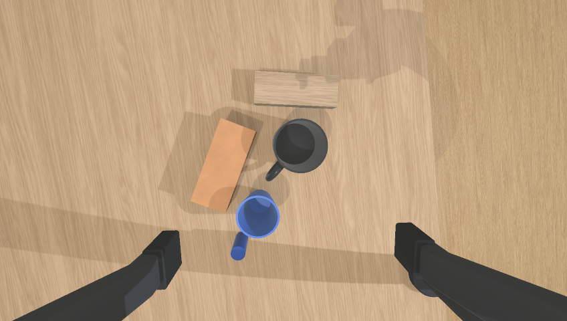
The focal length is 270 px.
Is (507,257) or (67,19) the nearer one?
(67,19)

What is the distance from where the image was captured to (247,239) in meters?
0.495

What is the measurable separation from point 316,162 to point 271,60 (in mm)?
202

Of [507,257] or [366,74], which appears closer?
[366,74]

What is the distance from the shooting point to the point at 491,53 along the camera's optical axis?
3.904ft

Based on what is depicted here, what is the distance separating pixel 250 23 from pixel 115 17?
226mm

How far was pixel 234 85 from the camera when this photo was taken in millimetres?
483

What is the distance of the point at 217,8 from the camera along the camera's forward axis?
470mm

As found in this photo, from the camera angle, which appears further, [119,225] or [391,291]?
[391,291]

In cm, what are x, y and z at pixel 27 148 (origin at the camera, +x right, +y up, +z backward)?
(-44.1, 2.1, -47.2)

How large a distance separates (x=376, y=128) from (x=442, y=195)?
936mm

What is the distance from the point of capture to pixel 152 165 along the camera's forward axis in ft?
1.599

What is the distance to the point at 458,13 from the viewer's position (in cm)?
116.6

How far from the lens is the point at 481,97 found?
1205 mm

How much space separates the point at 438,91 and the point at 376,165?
0.898m

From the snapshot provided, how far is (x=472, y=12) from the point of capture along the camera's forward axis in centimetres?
116.9

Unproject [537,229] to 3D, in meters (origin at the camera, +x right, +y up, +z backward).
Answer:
(1.180, -0.319, -1.278)
